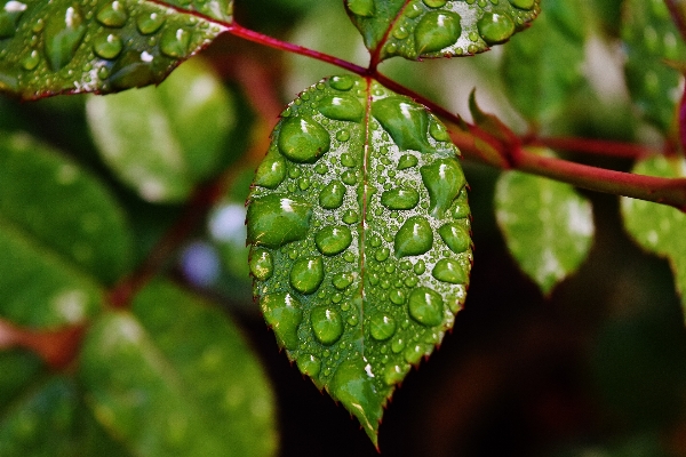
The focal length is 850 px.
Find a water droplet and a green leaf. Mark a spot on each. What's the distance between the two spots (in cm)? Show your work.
Water droplet: pixel (63, 35), depth ≈ 9.8 cm
Green leaf: pixel (358, 240), depth ≈ 9.3 cm
Gap in the image plane ≈ 4.1 cm
Depth gap = 9.8 - 9.3 = 0.5 cm
Distance = sqrt(gap in the image plane^2 + depth gap^2) = sqrt(4.1^2 + 0.5^2) = 4.1 cm
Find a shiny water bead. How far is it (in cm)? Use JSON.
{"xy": [278, 219], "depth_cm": 9.3}
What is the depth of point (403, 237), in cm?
9.3
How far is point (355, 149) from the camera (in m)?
0.096
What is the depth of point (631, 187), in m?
0.098
